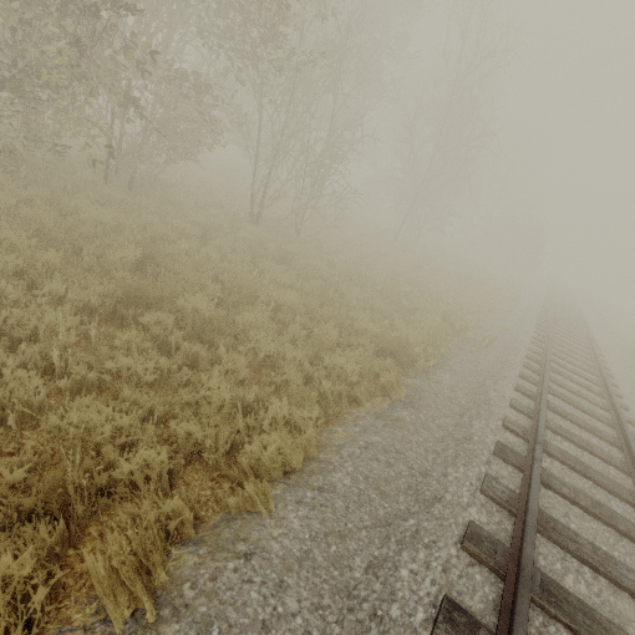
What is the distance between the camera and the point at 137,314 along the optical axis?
6.04m

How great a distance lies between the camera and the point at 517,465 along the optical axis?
4.97 meters

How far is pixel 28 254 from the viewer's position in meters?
5.86

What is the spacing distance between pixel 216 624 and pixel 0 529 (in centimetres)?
170

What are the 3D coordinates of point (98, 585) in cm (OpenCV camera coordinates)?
(-127, 156, 229)

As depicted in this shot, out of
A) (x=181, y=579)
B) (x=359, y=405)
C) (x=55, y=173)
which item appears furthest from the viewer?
(x=55, y=173)

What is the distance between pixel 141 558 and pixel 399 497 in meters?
2.45

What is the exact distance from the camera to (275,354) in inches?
253

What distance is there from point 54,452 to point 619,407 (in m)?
10.1

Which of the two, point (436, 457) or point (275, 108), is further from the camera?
point (275, 108)

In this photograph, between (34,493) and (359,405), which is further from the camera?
(359,405)

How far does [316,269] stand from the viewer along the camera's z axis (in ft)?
38.4

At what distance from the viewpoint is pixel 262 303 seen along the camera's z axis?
834 centimetres

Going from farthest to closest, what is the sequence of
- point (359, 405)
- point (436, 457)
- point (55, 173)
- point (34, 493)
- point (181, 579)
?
point (55, 173), point (359, 405), point (436, 457), point (34, 493), point (181, 579)

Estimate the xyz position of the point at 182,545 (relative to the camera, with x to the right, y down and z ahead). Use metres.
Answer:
(-1.02, 1.73, 2.97)

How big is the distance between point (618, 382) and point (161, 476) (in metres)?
13.0

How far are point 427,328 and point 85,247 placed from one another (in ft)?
25.7

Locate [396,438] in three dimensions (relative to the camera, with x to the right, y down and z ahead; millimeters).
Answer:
(1001, 1533, 4920)

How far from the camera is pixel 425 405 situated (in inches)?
238

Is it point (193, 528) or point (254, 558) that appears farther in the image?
point (193, 528)

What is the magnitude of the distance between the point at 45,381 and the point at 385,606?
162 inches

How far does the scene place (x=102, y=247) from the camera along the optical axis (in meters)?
7.49
